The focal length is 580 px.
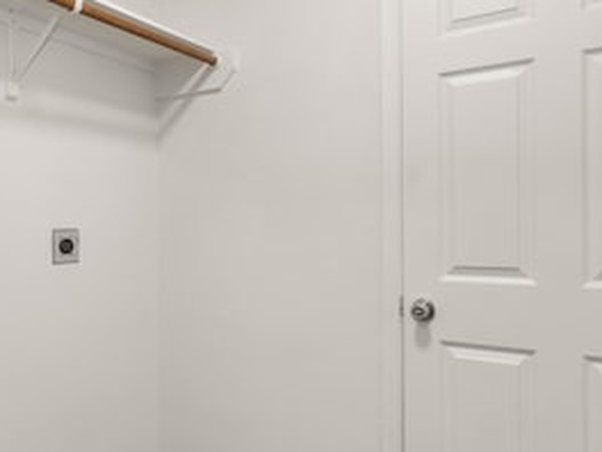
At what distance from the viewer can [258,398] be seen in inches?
79.8

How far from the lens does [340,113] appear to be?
1916 mm

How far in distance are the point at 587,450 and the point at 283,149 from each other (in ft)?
3.95

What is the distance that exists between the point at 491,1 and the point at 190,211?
116 centimetres

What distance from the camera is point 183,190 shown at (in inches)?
85.9

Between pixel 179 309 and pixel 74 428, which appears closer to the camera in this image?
pixel 74 428

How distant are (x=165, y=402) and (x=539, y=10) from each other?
5.86 feet

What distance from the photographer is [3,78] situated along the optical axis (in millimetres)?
1585

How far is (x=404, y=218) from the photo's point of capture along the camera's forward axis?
182 centimetres

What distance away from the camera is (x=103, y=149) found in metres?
1.97

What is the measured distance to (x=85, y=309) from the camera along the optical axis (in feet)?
6.17

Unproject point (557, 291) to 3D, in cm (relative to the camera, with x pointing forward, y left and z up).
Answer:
(165, -64, -17)

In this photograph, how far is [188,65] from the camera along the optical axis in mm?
2147

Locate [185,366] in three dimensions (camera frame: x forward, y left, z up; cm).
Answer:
(217, 46, -55)

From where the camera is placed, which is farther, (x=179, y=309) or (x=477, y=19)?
(x=179, y=309)

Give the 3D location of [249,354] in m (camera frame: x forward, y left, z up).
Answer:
(2.05, 0.20, -0.46)

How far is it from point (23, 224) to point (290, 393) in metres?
1.04

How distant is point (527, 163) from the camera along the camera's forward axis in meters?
1.69

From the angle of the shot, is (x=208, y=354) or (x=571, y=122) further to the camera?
(x=208, y=354)

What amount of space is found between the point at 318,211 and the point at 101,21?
0.89 m

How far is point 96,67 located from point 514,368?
1.60 meters
